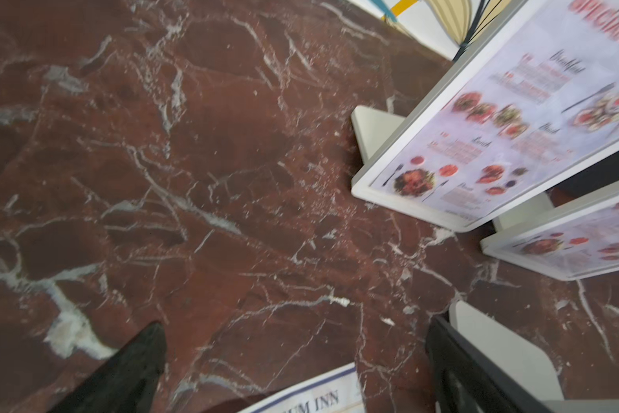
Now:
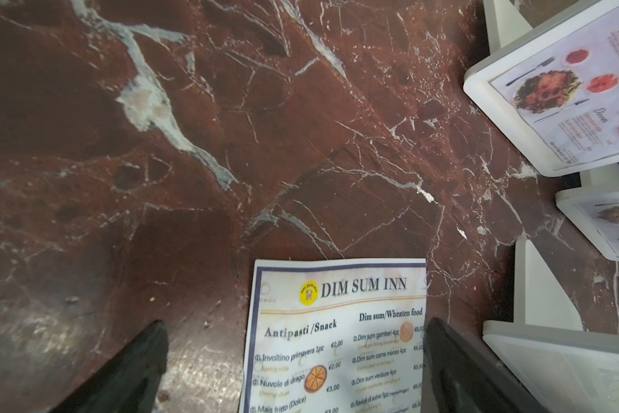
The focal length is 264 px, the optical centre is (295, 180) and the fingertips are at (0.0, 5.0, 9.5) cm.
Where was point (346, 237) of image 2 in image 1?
[267, 374]
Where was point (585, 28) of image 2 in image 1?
[408, 146]
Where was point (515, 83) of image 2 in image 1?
[388, 183]
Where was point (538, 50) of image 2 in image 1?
[387, 163]
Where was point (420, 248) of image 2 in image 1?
[346, 354]
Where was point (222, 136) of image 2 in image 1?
[136, 332]
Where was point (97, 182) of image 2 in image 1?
out of view
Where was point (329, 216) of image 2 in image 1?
[246, 361]
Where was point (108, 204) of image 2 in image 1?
out of view
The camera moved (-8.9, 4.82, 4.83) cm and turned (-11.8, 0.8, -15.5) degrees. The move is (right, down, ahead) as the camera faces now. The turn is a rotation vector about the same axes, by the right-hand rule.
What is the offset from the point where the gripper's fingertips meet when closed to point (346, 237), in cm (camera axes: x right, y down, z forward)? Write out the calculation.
In image 1: (267, 374)
Lens distortion: small
With the camera's turn undone = (267, 374) rotated by (11.8, -0.8, 15.5) degrees = (228, 288)
Shift in x = 228 - 346 = -118 px
Pixels from centre = 228 - 295 = -67 px
Depth = (focal length · move right - pixels from centre · move ahead) / shift = (264 · (-8.9) - (-67) · 4.83) / (-118) = (-2349.6 - (-323.61)) / (-118) = -2025.99 / (-118) = 17.2 cm
Right of the camera ≈ 3.3 cm
Down from the camera ≈ 3.5 cm
Offset = (right, down, depth) - fingertips = (3.3, 3.5, 17.2) - (0.0, 5.0, 9.5) = (3.3, -1.5, 7.7) cm
Is that point where the fingertips would close? no
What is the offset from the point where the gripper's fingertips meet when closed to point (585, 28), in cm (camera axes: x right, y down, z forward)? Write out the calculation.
In image 1: (408, 146)
Lens distortion: small
With the camera's turn undone = (408, 146) rotated by (11.8, -0.8, 15.5) degrees = (420, 122)
Shift in x = 420 - 585 = -165 px
Pixels from centre = 420 - 295 = 125 px
Depth = (focal length · move right - pixels from centre · move ahead) / shift = (264 · (-8.9) - 125 · 4.83) / (-165) = (-2349.6 - 603.75) / (-165) = -2953.35 / (-165) = 17.9 cm
Right of the camera ≈ 19.7 cm
Down from the camera ≈ -9.7 cm
Offset = (right, down, depth) - fingertips = (19.7, -9.7, 17.9) - (0.0, 5.0, 9.5) = (19.7, -14.7, 8.4) cm
Is that point where the fingertips would close? no
